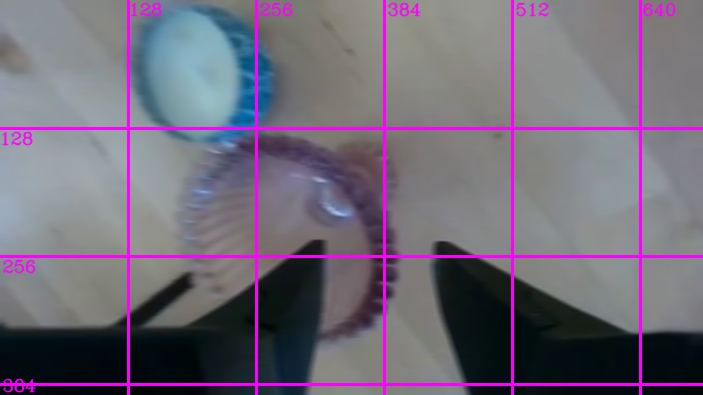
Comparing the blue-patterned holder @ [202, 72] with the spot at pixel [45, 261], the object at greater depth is the spot at pixel [45, 261].
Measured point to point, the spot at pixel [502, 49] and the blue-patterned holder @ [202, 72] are 5.2 inches apart.
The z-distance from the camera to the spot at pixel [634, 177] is 6.0 inches.
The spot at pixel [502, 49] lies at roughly 6.0 inches from the camera.
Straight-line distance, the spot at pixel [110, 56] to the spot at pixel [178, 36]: 3.3 inches.
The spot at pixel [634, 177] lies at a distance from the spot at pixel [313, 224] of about 5.4 inches.
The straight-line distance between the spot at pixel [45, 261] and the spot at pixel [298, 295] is 12.4 inches.
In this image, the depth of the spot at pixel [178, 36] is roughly 6.3 inches.
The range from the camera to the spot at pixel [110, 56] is 8.2 inches.
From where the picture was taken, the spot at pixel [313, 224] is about 5.3 inches away.
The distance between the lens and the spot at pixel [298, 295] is 2.8 inches.
